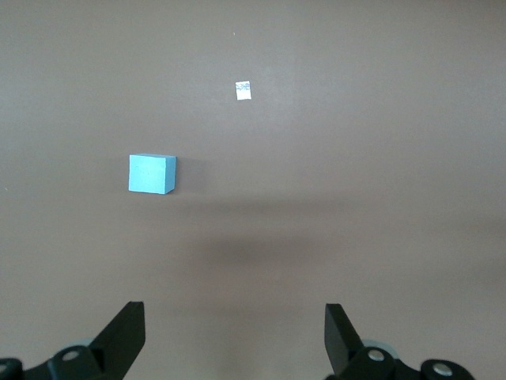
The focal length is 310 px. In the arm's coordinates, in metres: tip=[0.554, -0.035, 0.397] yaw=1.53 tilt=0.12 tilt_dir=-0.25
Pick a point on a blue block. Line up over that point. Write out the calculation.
Blue block: at (152, 170)
Spot straight below the gripper: (255, 182)
Offset right in the image ~ -0.166 m
Offset up in the image ~ 0.031 m
Image right, in the arm's axes = (cos(yaw), sin(yaw)) = (cos(1.53), sin(1.53)) = (0.041, 0.999)
Image up, in the arm's axes = (-sin(yaw), cos(yaw)) = (-0.999, 0.041)
Move = offset right * image right + offset up * image up = -0.166 * (0.041, 0.999) + 0.031 * (-0.999, 0.041) = (-0.038, -0.165) m
Goal = tip + move = (0.554, -0.035) + (-0.038, -0.165) = (0.516, -0.200) m
Length of the move = sqrt((-0.038)**2 + (-0.165)**2) = 0.169 m
Lined up already (within 0.02 m)? 0.169 >= 0.02, so no
